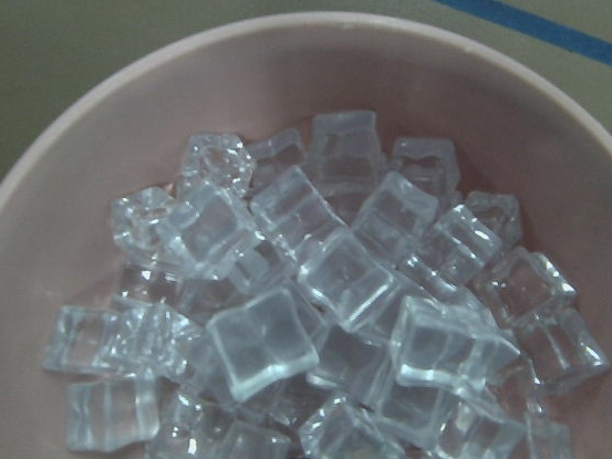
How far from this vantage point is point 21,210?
136 millimetres

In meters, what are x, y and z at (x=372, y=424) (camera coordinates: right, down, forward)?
(0.021, 0.062, 0.163)

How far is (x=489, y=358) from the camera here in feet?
0.549

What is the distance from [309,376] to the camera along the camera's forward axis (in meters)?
0.169

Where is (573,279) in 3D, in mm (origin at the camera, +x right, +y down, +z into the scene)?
(90, 17, 171)

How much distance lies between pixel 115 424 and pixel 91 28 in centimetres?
16.7

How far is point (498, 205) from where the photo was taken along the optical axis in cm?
17.9

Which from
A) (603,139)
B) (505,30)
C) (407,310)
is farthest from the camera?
(505,30)

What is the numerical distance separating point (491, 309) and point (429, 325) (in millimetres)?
28

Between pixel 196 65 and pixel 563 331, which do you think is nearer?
pixel 196 65

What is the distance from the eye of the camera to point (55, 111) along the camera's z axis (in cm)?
22.7

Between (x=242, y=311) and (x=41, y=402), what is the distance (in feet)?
0.225

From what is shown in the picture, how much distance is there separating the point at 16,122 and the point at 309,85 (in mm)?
144

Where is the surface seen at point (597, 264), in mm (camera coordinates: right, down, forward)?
(92, 11, 160)

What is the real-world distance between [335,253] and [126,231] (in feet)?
0.233

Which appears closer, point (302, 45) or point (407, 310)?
point (302, 45)

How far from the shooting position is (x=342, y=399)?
16.7 centimetres

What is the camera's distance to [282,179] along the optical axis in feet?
0.569

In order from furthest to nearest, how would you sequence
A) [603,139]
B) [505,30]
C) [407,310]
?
[505,30]
[407,310]
[603,139]

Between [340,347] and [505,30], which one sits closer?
[340,347]

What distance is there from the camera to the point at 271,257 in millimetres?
170

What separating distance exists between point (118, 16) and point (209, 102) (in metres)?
0.103

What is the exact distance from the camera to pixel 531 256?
0.580ft
